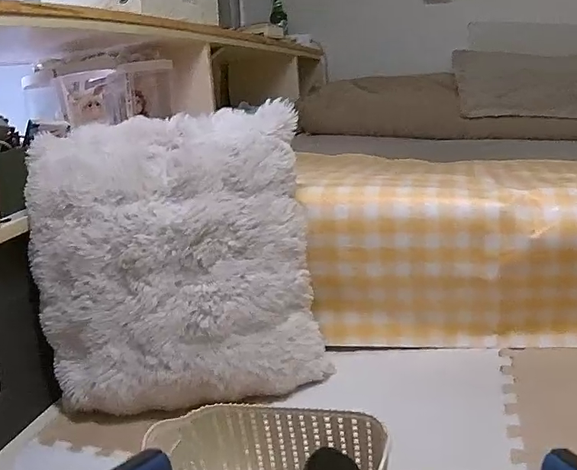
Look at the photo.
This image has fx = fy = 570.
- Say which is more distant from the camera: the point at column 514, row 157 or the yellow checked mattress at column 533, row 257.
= point at column 514, row 157
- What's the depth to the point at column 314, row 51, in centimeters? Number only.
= 197.5
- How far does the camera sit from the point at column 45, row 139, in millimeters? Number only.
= 707
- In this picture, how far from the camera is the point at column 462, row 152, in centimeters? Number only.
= 164.9
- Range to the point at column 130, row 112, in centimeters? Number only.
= 109.1
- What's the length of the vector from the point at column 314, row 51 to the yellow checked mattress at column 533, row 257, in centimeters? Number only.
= 148.5
